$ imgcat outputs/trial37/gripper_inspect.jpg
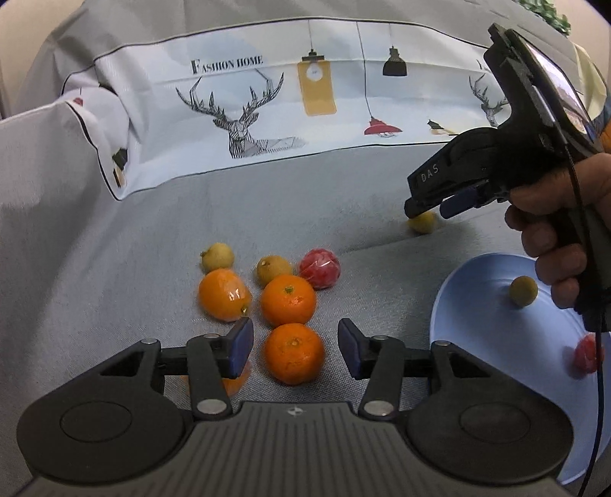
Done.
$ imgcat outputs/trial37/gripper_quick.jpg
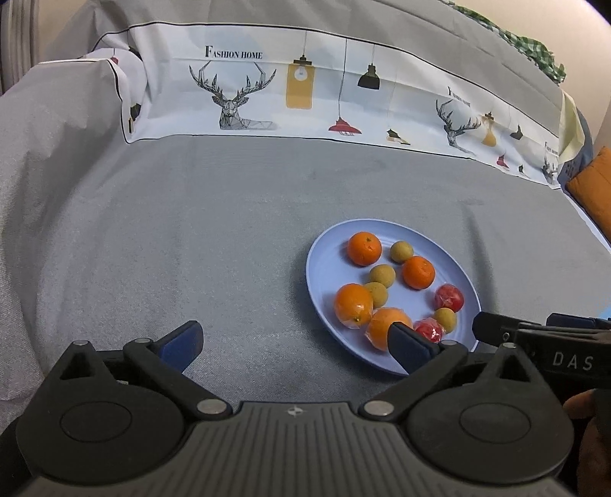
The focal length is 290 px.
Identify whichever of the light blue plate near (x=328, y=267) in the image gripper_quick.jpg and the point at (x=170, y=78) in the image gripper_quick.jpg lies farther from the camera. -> point at (x=170, y=78) in the image gripper_quick.jpg
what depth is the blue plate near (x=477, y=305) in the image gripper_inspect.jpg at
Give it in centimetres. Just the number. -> 19.3
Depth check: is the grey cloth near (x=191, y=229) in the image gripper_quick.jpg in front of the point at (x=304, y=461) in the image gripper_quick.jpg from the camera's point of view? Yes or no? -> No.
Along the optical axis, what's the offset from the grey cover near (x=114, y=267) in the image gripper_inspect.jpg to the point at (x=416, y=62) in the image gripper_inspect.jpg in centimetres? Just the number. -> 20.9
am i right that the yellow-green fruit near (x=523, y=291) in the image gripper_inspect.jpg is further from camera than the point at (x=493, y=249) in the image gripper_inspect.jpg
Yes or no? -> No.
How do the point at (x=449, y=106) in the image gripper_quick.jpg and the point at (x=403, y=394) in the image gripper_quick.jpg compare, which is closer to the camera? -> point at (x=403, y=394) in the image gripper_quick.jpg
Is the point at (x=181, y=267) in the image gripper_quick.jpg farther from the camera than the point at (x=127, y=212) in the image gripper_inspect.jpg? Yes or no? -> No.
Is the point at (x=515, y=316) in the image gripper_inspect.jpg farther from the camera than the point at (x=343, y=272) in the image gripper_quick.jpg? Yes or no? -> No.
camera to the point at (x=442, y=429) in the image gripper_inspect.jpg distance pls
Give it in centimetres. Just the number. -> 4.8
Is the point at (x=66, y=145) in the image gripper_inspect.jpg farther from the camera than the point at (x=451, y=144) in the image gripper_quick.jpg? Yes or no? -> No.
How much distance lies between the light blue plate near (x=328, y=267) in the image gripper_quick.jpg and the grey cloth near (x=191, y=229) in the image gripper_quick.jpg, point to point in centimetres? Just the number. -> 15.8
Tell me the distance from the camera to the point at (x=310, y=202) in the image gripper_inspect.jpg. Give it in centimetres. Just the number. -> 31.4
